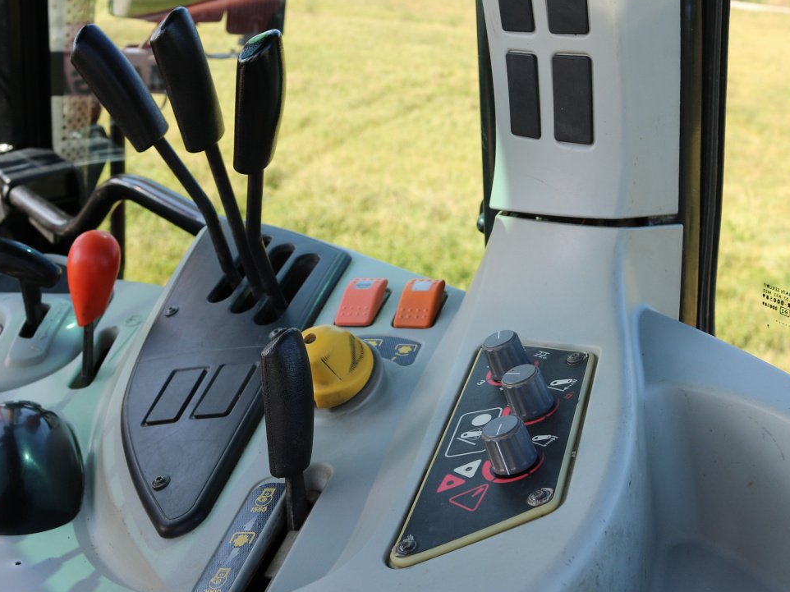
Find the real distance, not the image one, between the black gear lever at (200, 117) and the blue and yellow sticker at (241, 544). Report lengths in mm. Roughly is fine.
Measured in 3D, the distance from the black gear lever at (200, 117) to the blue and yellow sticker at (241, 544) is 267 millimeters.
What gripper opening do I need for the black rubber knob at (288, 404), in mm? Roughly is fine.
The real width of the black rubber knob at (288, 404) is roughly 28 millimeters.
The black gear lever at (200, 117) width, in mm? Roughly is fine.
To fit around the black gear lever at (200, 117), the fingers should spread 27 millimeters.
Tell me the actual length of the black rubber knob at (288, 404). Report lengths in mm. Roughly is fine.
The span of the black rubber knob at (288, 404) along its longest direction is 84 millimeters.
please estimate depth for the black gear lever at (200, 117)
Report lengths in mm. Roughly is fine.
The z-distance from the camera to the black gear lever at (200, 117) is 1082 millimeters.
